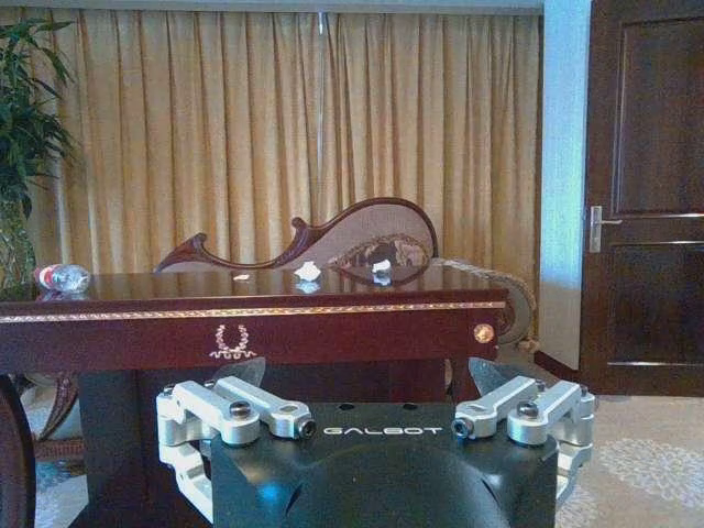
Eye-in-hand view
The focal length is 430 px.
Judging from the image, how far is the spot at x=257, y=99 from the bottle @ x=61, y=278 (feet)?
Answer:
7.4 ft.
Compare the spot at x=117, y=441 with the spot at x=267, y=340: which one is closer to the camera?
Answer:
The spot at x=267, y=340.
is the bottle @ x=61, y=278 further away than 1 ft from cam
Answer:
Yes.
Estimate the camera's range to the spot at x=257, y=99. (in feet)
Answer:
9.5 ft.
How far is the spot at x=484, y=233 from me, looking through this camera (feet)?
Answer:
10.2 ft.
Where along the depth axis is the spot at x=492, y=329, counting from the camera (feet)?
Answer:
3.0 ft.
